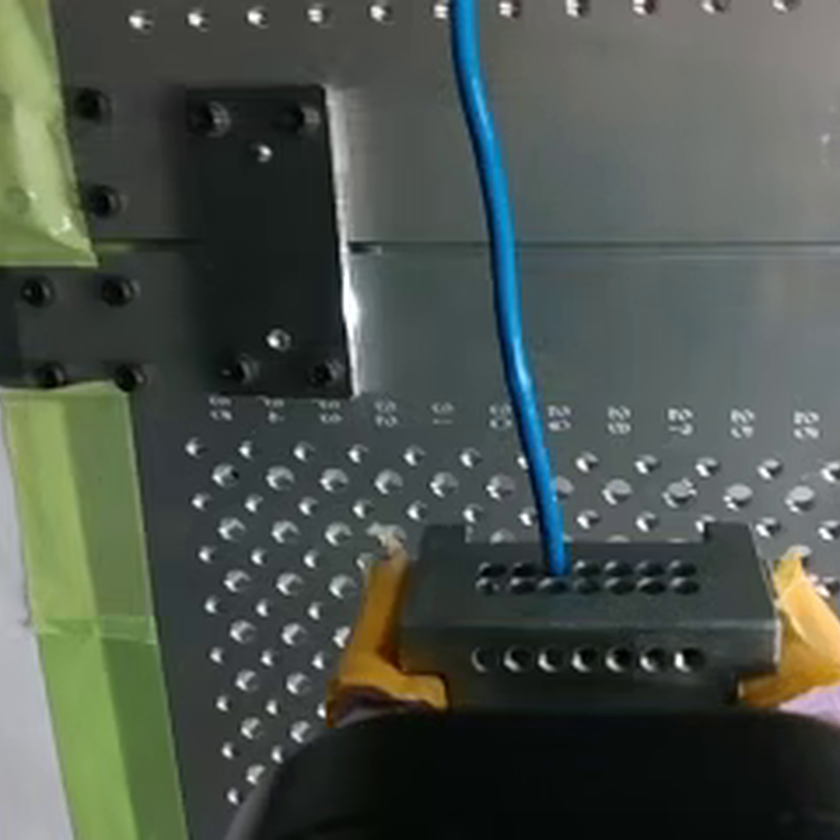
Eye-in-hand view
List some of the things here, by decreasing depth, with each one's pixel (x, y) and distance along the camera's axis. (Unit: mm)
- green tape strip: [78, 502]; 387 mm
- black metal plate: [260, 197]; 341 mm

